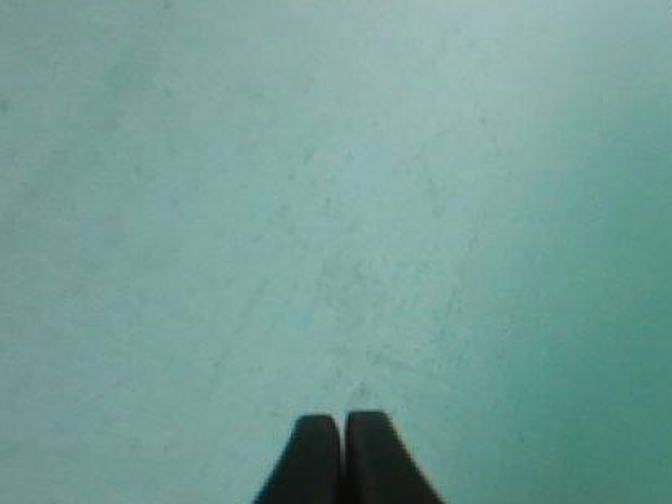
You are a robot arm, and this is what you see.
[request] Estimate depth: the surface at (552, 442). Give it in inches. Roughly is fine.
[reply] 15 in from the camera.
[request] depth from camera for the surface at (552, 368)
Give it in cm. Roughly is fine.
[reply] It's 38 cm away.
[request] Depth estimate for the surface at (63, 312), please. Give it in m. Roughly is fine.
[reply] I'd say 0.18 m.
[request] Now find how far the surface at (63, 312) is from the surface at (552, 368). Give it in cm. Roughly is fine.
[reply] 26 cm
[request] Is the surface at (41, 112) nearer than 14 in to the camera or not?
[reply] yes
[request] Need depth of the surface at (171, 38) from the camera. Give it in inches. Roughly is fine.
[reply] 8 in or so.
